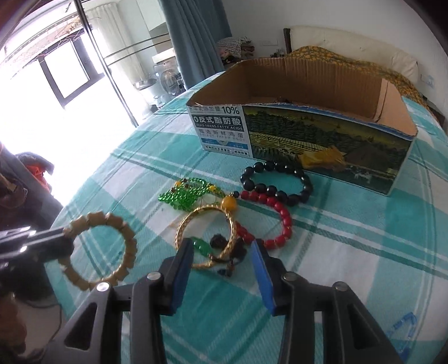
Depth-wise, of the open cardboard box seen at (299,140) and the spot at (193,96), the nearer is the open cardboard box seen at (299,140).
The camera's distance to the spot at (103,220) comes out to 12.0 centimeters.
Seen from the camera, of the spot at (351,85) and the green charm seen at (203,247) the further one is the spot at (351,85).
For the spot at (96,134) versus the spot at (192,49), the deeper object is the spot at (96,134).
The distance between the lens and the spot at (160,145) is 32.6 centimeters.
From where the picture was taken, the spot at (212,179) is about 22.5 centimeters away.
